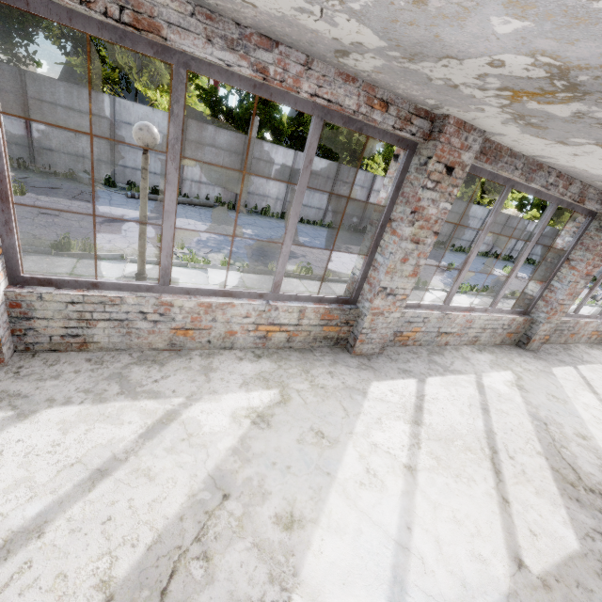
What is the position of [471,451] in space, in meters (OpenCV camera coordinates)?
(1.93, 1.71, 3.41)

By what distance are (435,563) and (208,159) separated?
17405mm

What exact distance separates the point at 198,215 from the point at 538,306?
1279 cm

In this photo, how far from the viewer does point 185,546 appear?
198cm

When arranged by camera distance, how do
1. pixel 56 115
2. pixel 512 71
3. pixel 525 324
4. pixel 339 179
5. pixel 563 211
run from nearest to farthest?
pixel 512 71 < pixel 525 324 < pixel 56 115 < pixel 339 179 < pixel 563 211

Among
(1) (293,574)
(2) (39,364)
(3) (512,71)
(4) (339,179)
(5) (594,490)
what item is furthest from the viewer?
(4) (339,179)

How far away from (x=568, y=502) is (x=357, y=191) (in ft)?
62.7

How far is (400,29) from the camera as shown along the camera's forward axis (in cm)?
173

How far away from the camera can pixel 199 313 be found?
11.4ft

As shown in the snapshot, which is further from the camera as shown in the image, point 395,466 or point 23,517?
point 395,466

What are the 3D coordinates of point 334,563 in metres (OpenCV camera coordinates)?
(0.23, 1.84, 2.11)

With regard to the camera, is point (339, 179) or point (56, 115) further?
point (339, 179)

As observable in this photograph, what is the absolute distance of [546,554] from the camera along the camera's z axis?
2.57 m

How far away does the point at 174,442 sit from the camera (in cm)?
259

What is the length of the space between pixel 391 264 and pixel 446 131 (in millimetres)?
1561

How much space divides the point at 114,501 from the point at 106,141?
54.3 feet

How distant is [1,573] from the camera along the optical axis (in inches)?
65.4

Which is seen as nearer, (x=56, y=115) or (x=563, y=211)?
(x=56, y=115)

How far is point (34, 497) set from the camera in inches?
78.7

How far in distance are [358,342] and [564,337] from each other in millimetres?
6318

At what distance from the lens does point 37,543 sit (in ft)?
5.92

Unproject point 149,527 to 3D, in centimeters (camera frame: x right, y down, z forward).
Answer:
(-102, 152, 202)

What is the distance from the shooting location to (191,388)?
3158mm
